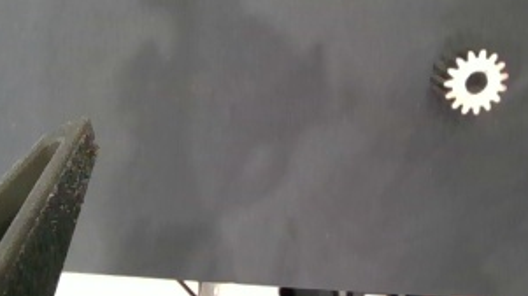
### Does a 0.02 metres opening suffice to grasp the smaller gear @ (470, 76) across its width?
no

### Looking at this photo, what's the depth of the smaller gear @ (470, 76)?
About 37.3 centimetres.

